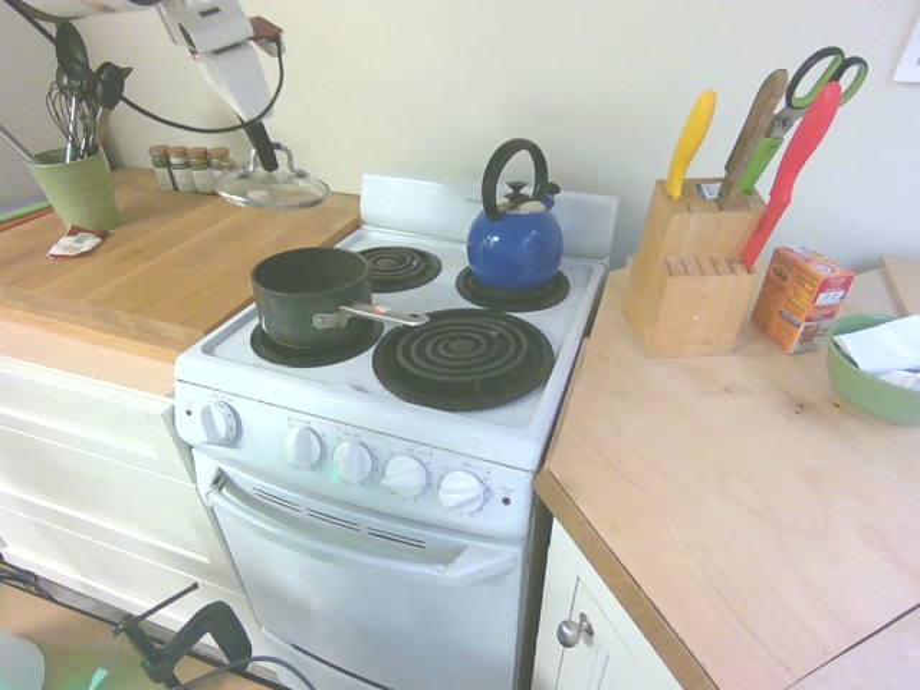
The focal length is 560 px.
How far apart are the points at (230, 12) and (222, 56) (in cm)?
4.6
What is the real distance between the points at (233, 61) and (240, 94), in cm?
3.2
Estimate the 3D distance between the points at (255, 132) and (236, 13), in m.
0.152
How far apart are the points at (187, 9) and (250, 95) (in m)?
0.101
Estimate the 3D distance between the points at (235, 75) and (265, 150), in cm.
14.3
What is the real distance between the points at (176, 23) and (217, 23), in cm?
5.5
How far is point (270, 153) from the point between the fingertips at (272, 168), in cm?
2.8
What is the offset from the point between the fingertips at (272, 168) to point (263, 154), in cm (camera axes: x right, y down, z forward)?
-0.2, -1.0, -2.7
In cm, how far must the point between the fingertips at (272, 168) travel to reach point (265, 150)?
3.4
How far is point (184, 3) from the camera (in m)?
0.581
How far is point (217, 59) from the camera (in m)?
0.581
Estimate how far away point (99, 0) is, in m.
0.513
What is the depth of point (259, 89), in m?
0.608
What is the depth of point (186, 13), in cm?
58.0
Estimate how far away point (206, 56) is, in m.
0.583
